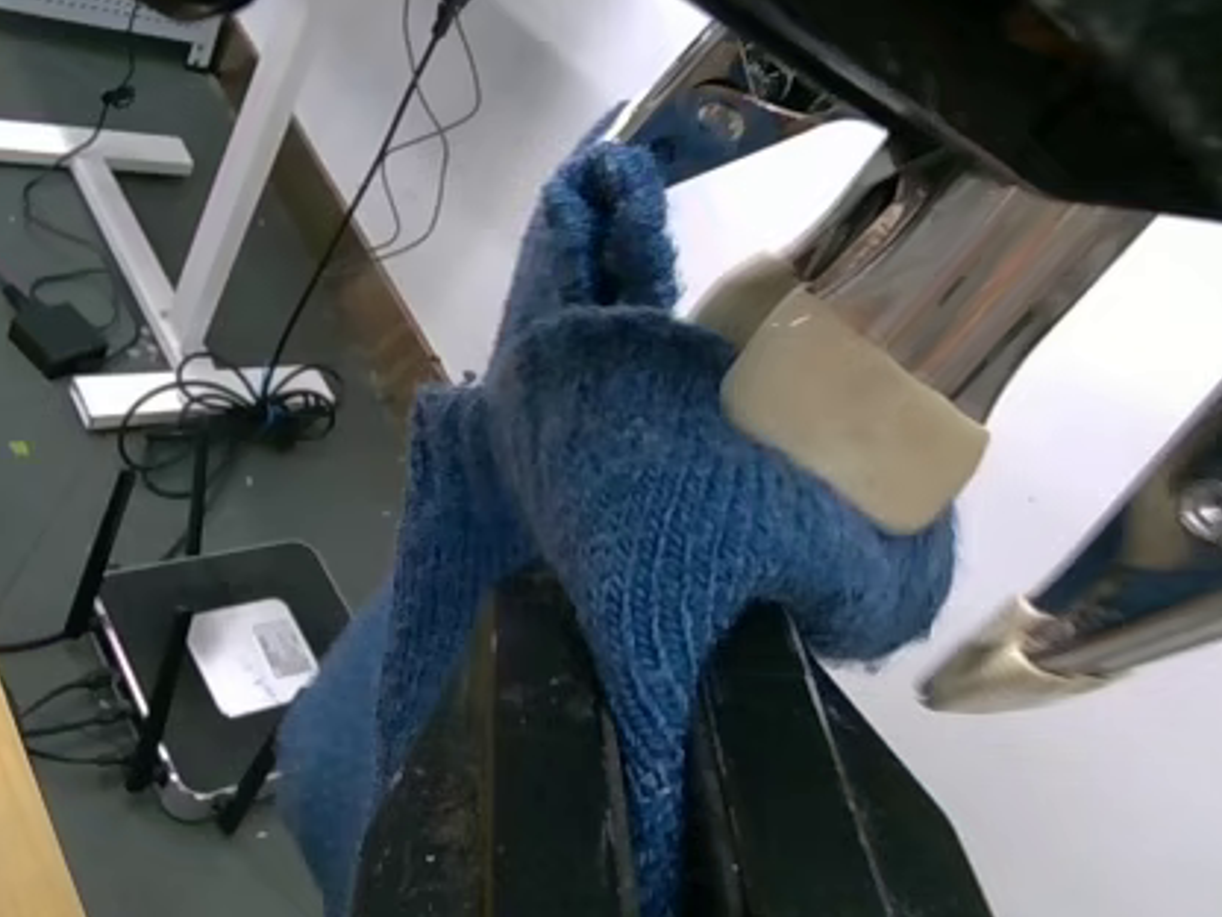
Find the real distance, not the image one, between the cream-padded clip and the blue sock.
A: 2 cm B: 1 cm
A
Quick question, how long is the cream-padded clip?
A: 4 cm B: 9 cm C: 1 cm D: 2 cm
D
